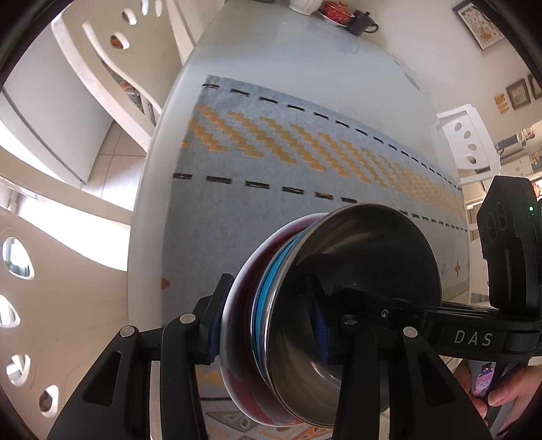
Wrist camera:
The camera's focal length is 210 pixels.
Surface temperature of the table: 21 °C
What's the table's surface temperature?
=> 21 °C
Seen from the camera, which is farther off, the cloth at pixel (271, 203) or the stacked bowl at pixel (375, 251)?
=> the cloth
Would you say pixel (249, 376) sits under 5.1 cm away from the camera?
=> nope
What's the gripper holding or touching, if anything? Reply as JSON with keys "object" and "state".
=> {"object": "dark shiny bowl on the stack", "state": "fingers at the bowl, firm grip not clear"}
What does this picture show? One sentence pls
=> A black gripper reaching to a stack of bowls on a table with a grey patterned runner, in a room with cream chairs.
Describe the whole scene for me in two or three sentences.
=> A black gripper is over a stack of bowls, with a dark shiny one on top, sitting on a grey patterned runner on a pale table. Cream chairs with oval cutouts stand around the table, and a few small items sit at its far end. Framed pictures hang on the wall behind, and part of a hand shows at the lower right.
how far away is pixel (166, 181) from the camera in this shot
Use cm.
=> approx. 17.2 cm
